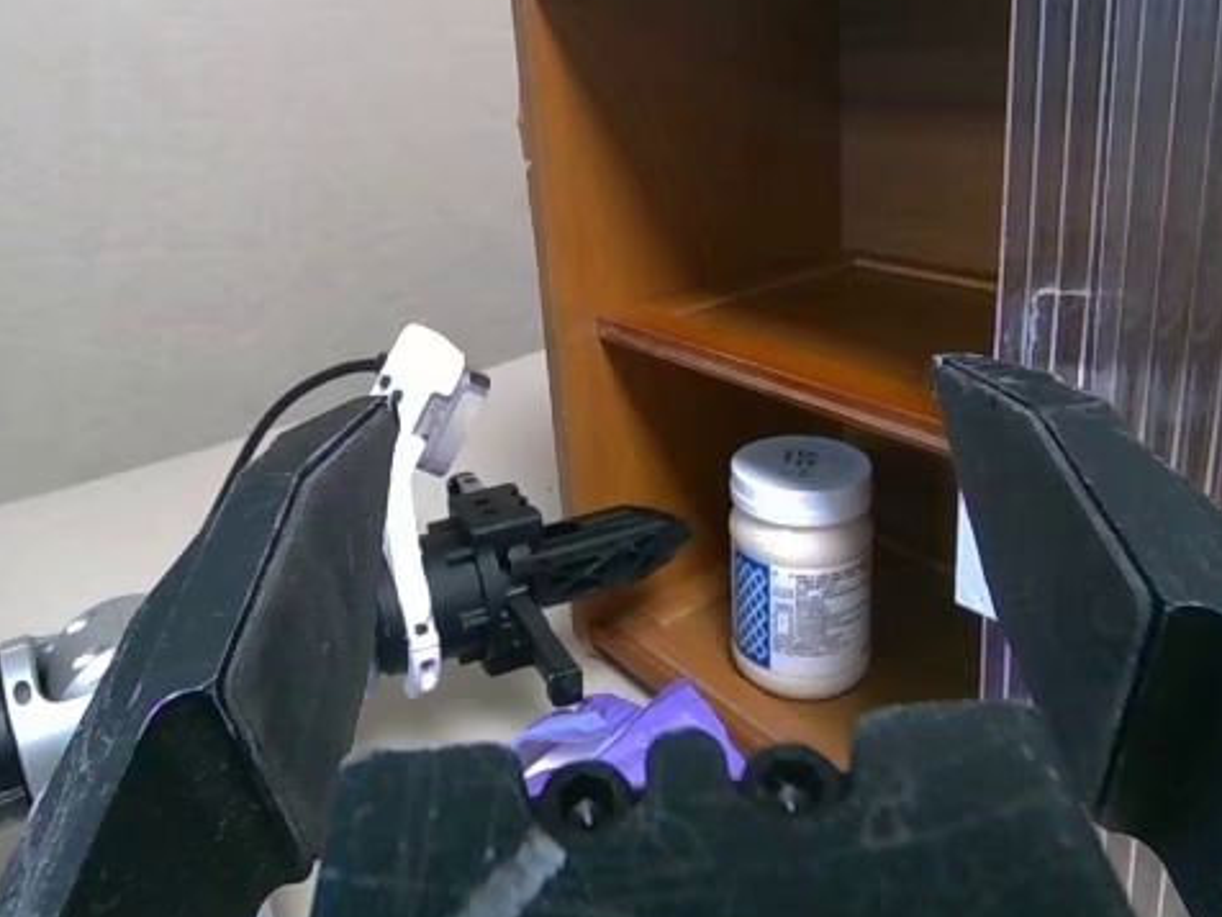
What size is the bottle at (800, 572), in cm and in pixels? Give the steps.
True size ~ 10.2 cm
Edge pixels: (800, 437), (800, 697)
Apparent size = 697 - 437 = 260 px
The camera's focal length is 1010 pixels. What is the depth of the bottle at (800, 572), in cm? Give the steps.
Distance = focal length * true size / apparent size = 1010 * 10.2 / 260 = 39.6 cm
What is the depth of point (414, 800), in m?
0.061
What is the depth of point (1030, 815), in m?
0.056
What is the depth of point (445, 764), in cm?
6.2
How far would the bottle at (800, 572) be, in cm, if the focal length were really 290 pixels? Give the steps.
Distance = focal length * true size / apparent size = 290 * 10.2 / 260 = 11.4 cm
